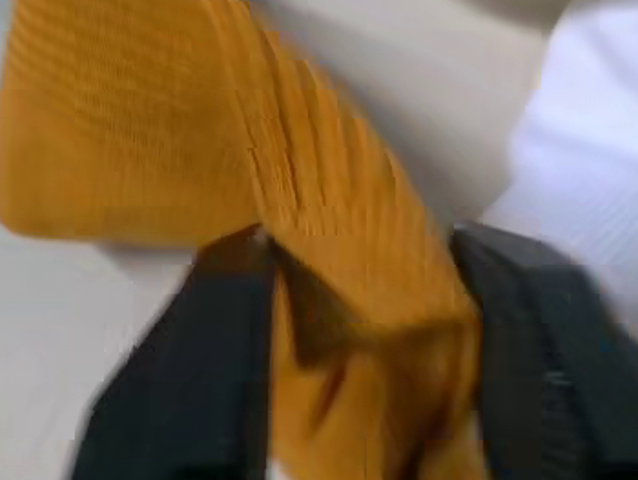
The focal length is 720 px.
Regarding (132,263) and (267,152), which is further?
(132,263)

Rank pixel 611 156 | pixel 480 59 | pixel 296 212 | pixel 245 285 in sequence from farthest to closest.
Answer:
pixel 480 59 → pixel 611 156 → pixel 296 212 → pixel 245 285

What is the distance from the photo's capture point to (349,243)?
9.4 cm

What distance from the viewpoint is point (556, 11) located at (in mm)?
154

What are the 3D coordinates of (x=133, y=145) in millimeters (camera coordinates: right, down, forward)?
(-34, -18, 131)

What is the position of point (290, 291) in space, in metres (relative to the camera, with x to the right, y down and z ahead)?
(-0.004, 0.007, 0.100)

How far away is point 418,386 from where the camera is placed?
3.63 inches

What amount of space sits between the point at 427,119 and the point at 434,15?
2.8cm

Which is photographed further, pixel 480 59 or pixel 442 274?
pixel 480 59

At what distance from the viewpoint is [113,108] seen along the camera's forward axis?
0.13 metres

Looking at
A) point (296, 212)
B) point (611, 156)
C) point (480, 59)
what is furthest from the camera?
point (480, 59)

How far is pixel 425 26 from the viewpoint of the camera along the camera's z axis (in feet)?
0.54

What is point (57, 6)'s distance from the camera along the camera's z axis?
123 millimetres

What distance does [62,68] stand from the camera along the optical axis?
12.8 cm

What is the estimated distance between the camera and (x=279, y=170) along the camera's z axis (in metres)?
0.10

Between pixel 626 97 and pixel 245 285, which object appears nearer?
pixel 245 285

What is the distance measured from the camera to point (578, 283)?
0.08m

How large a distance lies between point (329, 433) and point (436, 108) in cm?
7.8

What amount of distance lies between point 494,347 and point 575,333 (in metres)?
0.01

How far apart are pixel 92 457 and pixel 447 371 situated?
4.5 centimetres

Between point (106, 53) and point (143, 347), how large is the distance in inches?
2.78

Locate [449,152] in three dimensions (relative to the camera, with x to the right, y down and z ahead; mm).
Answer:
(28, -19, 151)
